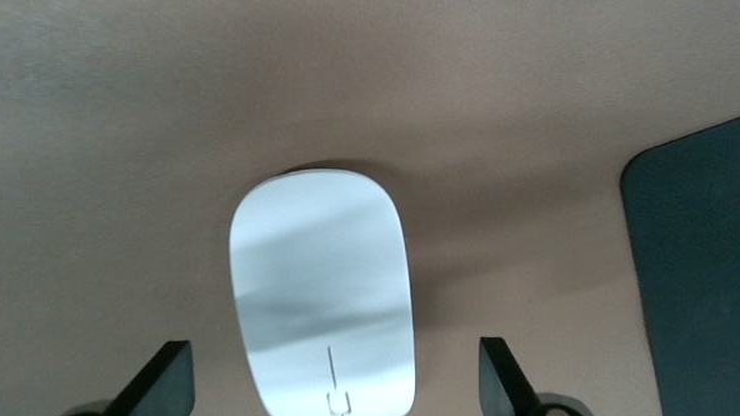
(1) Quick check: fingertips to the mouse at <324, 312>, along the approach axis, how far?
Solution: 0.008 meters.
